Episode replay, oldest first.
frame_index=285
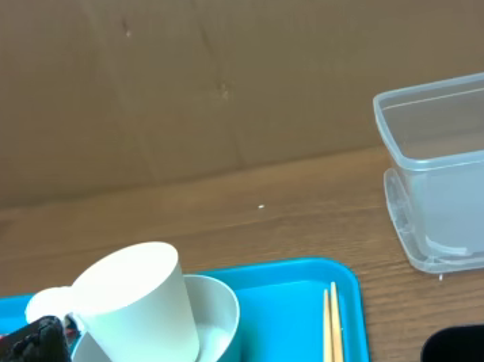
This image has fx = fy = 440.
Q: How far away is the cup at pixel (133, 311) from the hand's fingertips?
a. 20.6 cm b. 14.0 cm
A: a. 20.6 cm
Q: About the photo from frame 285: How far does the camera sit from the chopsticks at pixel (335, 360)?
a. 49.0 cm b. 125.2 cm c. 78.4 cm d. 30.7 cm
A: d. 30.7 cm
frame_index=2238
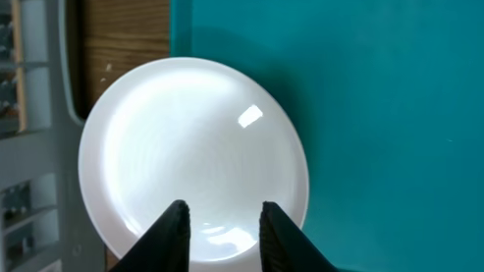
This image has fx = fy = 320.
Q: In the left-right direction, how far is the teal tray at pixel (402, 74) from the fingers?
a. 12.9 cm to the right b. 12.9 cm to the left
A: a. 12.9 cm to the right
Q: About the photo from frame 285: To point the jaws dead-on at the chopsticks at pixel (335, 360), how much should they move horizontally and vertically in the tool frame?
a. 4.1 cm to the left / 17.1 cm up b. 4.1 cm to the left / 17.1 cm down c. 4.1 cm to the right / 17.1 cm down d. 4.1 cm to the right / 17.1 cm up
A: c. 4.1 cm to the right / 17.1 cm down
